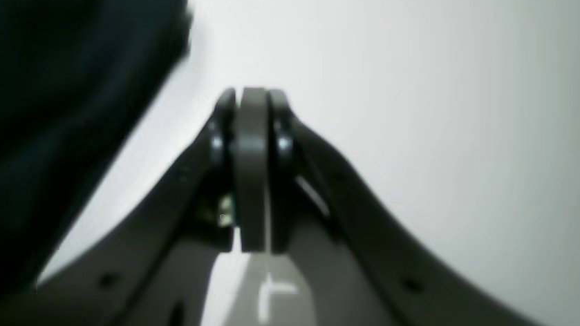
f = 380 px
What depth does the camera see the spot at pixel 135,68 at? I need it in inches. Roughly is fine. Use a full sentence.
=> Looking through the camera, the spot at pixel 135,68 is about 9 in away.
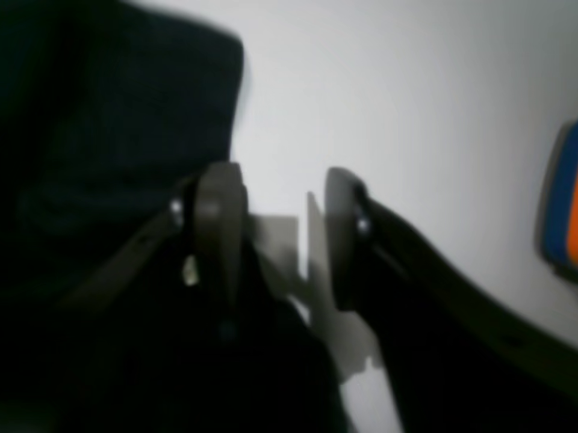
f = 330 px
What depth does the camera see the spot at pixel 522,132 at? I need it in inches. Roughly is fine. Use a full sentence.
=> Looking through the camera, the spot at pixel 522,132 is about 9 in away.
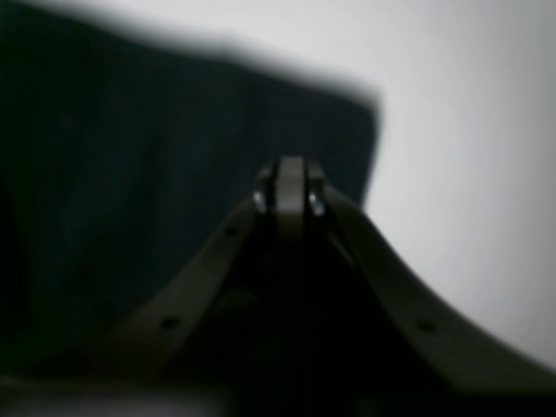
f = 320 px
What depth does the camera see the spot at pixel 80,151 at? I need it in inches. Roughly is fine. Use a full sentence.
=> Looking through the camera, the spot at pixel 80,151 is about 6 in away.
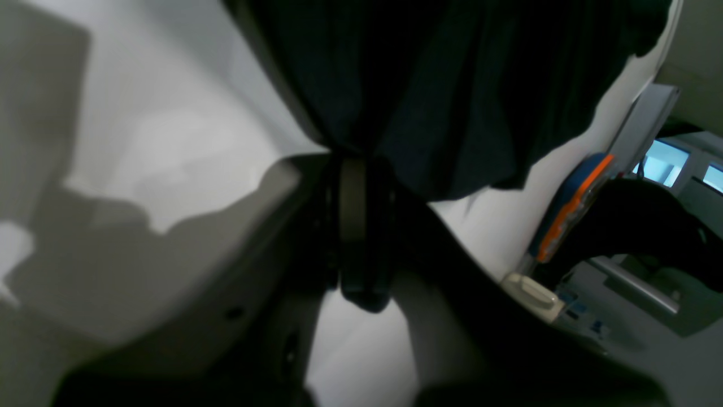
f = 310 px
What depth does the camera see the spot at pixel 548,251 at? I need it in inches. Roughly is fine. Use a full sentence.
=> Looking through the camera, the spot at pixel 548,251 is about 22 in away.
